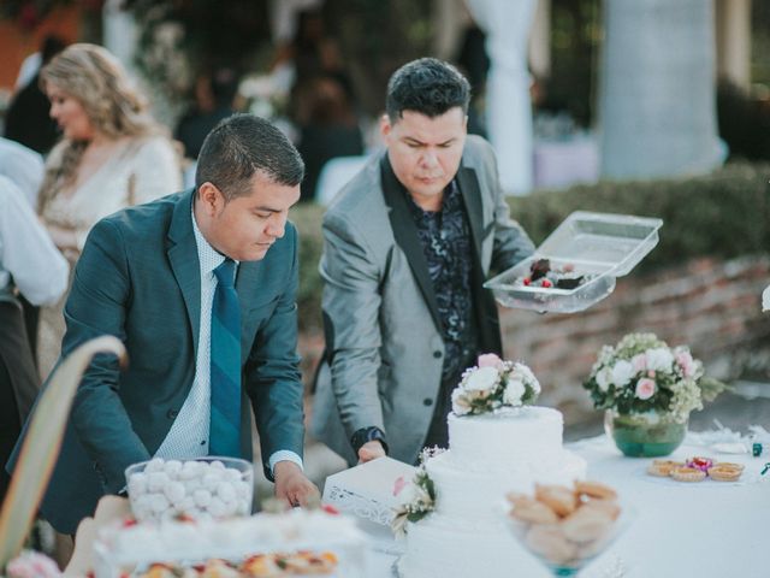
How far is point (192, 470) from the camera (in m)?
2.44
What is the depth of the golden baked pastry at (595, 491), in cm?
237.7
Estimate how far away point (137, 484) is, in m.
2.41
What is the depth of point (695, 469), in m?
3.69
